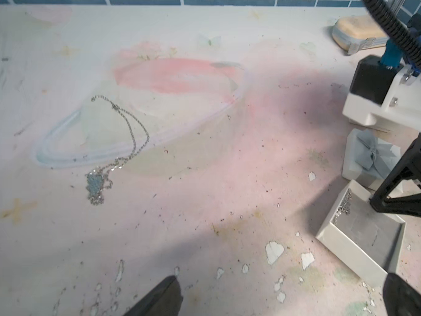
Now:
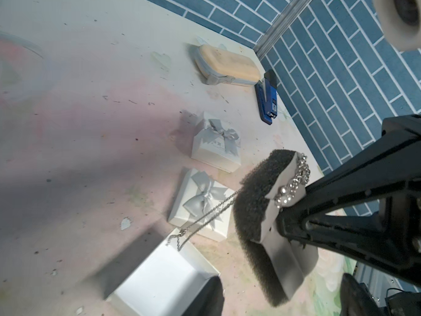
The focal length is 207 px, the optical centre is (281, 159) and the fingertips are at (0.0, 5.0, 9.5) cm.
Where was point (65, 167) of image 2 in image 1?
[269, 137]
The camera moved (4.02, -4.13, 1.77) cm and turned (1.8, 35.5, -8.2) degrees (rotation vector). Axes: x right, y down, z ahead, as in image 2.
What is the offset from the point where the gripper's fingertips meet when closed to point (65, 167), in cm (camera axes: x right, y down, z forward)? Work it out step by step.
In image 1: (269, 137)
Lens distortion: small
With the camera's turn undone = (269, 137) rotated by (-1.8, -35.5, 8.2) degrees = (120, 126)
Shift in x = 120 - 65 = 55 px
Pixels from centre = 120 - 281 = -161 px
Depth = (focal length * move right - pixels from centre * move ahead) / shift = (207 * 4.02 - (-161) * 1.77) / 55 = (832.14 - (-284.97)) / 55 = 1117.11 / 55 = 20.3 cm
Right of the camera = (x - centre x) * depth / focal length = (65 - 281) * 20.3 / 207 = -21.2 cm
Down from the camera = (y - centre y) * depth / focal length = (167 - 159) * 20.3 / 207 = 0.8 cm
From the fingertips = (right, down, depth) - fingertips = (-21.2, 0.8, 20.3) - (0.0, 5.0, 9.5) = (-21.2, -4.2, 10.8) cm
Between the fingers? no
